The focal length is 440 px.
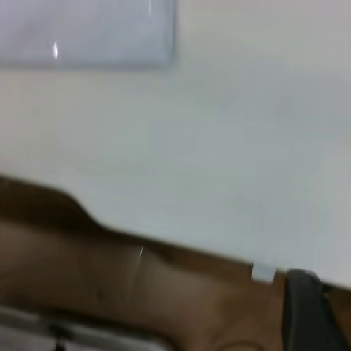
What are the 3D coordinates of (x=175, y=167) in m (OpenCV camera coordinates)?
(0.000, -0.008, 0.438)

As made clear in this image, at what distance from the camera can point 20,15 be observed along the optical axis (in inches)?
18.23

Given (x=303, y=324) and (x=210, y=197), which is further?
(x=210, y=197)

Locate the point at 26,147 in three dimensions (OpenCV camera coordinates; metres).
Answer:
(-0.151, -0.029, 0.460)

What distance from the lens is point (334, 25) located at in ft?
1.36

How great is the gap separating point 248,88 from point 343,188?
0.13 metres

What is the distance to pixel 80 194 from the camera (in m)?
0.46

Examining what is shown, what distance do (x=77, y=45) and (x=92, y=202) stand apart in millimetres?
157

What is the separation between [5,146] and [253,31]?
27.2 centimetres

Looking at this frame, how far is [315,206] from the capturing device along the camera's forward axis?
42.3 cm

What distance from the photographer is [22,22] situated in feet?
1.52

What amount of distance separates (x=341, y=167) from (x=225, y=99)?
12.8 centimetres

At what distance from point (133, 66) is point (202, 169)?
122 mm

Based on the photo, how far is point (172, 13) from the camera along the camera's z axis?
0.43m

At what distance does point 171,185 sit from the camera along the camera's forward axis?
1.437 ft

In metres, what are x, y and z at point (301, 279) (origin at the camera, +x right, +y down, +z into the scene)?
(0.033, 0.027, 0.117)

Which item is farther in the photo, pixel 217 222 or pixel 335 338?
pixel 217 222

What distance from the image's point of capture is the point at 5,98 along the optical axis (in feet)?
1.53

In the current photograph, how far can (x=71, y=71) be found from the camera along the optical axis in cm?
44.9

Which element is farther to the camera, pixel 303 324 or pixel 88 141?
pixel 88 141

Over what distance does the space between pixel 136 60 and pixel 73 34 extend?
68 mm
